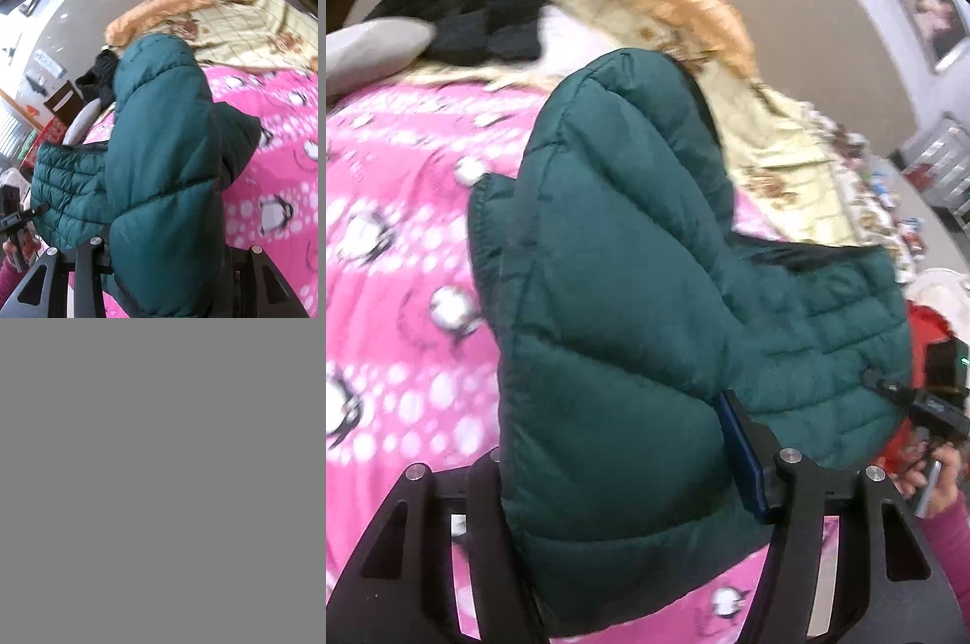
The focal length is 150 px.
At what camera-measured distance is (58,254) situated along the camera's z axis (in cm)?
5.4

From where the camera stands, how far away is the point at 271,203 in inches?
6.38

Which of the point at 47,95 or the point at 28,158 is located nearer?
the point at 28,158

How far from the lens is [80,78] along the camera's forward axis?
0.859 m

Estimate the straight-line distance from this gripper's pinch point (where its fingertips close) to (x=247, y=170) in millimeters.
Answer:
176

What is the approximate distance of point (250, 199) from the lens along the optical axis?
0.186m

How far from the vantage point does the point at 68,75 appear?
4.269 ft

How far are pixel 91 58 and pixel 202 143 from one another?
5.239 ft

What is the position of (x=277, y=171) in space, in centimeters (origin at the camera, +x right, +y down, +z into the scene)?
(18.3, 1.3, 18.0)

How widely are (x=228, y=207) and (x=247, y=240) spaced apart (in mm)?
59

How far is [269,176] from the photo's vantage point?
0.608 feet

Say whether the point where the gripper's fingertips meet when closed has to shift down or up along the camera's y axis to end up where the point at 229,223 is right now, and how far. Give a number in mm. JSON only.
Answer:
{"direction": "down", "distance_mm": 38}

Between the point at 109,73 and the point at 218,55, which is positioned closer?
the point at 218,55

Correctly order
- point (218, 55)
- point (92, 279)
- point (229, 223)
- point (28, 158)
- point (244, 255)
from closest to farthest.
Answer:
point (92, 279) → point (244, 255) → point (229, 223) → point (218, 55) → point (28, 158)

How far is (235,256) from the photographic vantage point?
2.46 inches

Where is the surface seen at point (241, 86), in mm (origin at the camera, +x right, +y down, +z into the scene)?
(178, -159, 265)

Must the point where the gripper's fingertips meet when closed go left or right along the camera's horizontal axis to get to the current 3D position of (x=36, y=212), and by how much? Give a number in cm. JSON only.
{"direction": "left", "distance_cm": 23.2}

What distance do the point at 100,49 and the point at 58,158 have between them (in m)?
1.352

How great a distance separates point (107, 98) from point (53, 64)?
118.4 cm

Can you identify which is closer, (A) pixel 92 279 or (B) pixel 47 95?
(A) pixel 92 279

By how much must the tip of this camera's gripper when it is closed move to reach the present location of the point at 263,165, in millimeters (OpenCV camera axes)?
(173, -43, 76)

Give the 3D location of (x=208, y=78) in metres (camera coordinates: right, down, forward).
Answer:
(0.127, -0.204, 0.329)

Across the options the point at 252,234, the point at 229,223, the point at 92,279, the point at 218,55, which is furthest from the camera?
the point at 218,55

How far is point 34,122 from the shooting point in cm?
198.2

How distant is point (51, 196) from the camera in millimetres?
216

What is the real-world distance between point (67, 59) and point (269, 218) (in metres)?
1.867

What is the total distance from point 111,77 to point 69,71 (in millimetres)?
956
